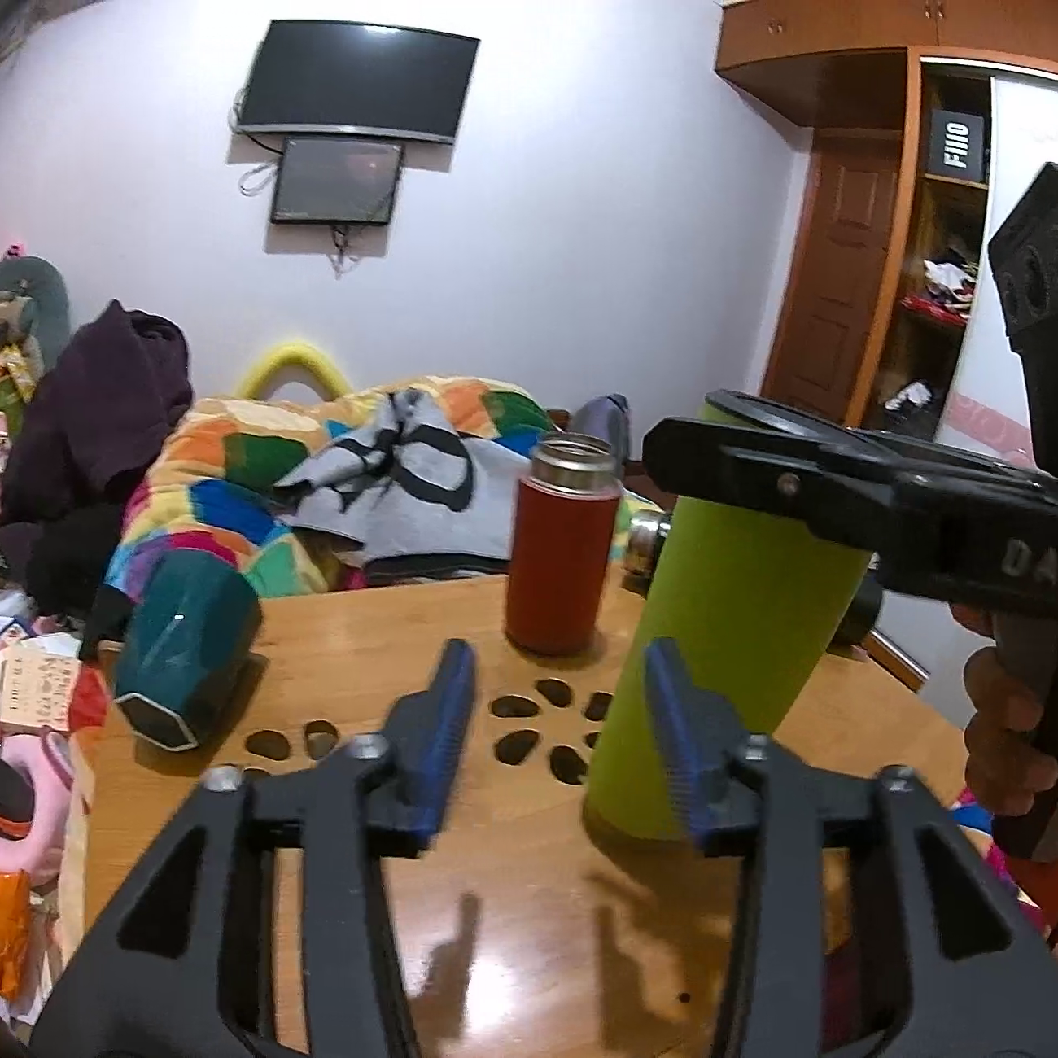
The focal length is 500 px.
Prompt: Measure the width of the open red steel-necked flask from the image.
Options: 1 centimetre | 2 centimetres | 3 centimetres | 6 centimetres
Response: 6 centimetres

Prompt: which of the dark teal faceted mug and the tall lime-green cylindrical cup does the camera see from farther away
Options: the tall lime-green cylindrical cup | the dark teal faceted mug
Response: the dark teal faceted mug

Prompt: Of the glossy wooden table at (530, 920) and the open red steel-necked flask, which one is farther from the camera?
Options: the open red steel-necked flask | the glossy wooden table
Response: the open red steel-necked flask

